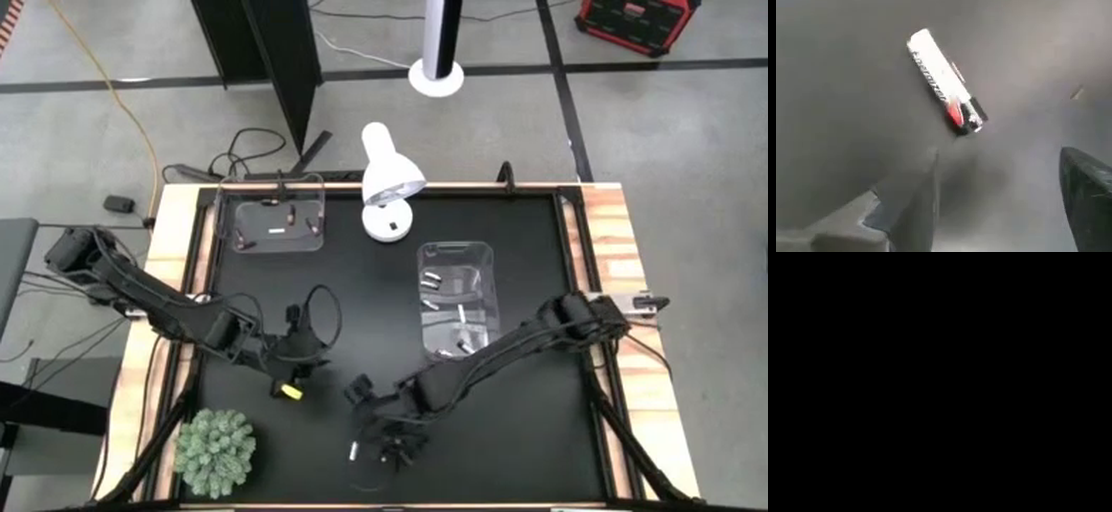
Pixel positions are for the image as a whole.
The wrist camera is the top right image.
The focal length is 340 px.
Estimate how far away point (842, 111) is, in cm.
15.7
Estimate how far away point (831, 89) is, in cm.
15.7
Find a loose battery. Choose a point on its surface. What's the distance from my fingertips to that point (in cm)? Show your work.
Where the fingertips would meet: at (996, 163), depth ~ 10.9 cm
Loose battery: at (945, 96), depth ~ 15.7 cm
Ahead = object depth - fingertip depth = 15.7 - 10.9 = 4.8 cm
Right of the fingertips ~ -1.9 cm
Down from the fingertips ~ -2.3 cm
Distance = sqrt(ahead**2 + right**2 + down**2) = sqrt(4.8**2 + (-1.9)**2 + (-2.3)**2) = 5.7 cm
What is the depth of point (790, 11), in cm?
16.0
